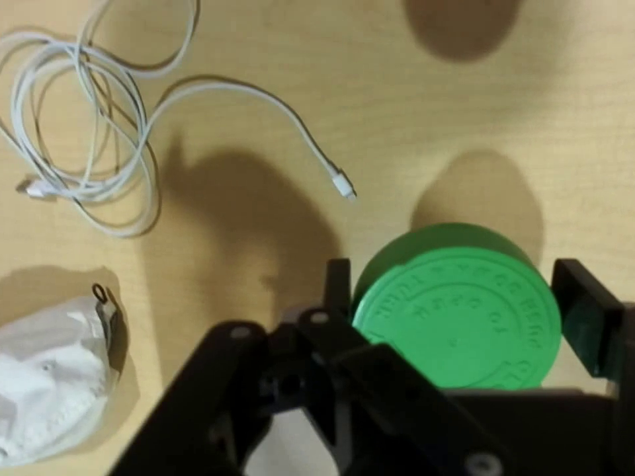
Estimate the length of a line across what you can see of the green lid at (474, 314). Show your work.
True size ≈ 6.5 cm
Edges: (381, 251), (551, 366)
Apparent size = sqrt((551 - 381)^2 + (366 - 251)^2) = 205 px
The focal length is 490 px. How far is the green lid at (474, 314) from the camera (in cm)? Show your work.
Depth = focal length * true size / apparent size = 490 * 6.5 / 205 = 15.5 cm
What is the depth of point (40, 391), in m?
0.369
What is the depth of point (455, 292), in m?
0.148
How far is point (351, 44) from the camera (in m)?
0.336
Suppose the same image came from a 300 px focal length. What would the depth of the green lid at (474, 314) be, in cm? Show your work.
Depth = focal length * true size / apparent size = 300 * 6.5 / 205 = 9.5 cm
